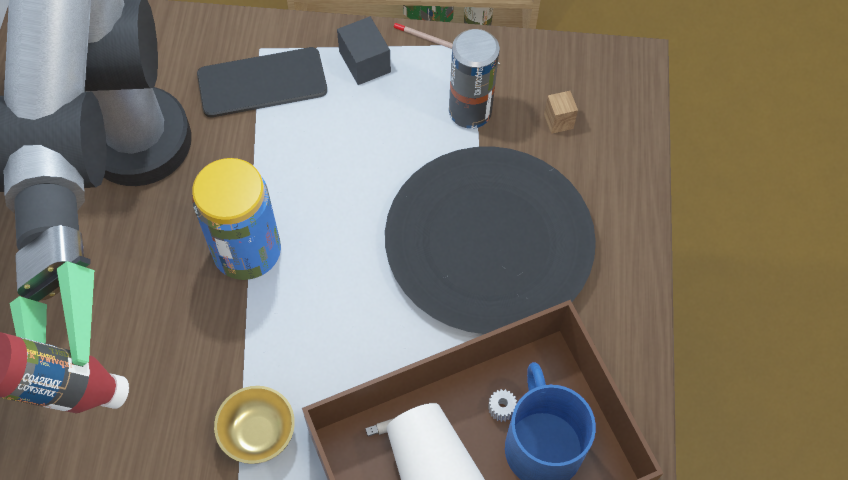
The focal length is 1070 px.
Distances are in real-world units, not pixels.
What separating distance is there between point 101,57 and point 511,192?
0.483m

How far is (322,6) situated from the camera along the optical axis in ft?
8.234

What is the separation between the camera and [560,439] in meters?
1.122

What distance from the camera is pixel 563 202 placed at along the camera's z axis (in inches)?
49.03

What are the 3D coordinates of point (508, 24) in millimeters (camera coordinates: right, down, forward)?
(197, -503, 2492)

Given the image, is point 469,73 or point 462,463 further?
point 469,73

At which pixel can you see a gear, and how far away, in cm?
(504, 400), 113.2 cm

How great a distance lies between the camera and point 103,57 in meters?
1.079

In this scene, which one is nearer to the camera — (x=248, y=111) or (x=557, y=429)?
(x=557, y=429)

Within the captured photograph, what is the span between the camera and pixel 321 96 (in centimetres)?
132.0

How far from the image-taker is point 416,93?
1327 millimetres

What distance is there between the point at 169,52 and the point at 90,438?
50.2cm

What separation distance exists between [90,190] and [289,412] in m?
0.377

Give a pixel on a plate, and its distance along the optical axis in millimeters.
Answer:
[489, 238], 1232 millimeters

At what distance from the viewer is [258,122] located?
51.38 inches

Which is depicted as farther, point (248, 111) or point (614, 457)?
point (248, 111)

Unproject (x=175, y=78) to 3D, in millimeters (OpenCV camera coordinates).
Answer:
(-311, -202, 1335)

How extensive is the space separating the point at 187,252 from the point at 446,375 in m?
0.332

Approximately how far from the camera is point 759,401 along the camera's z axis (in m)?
2.098
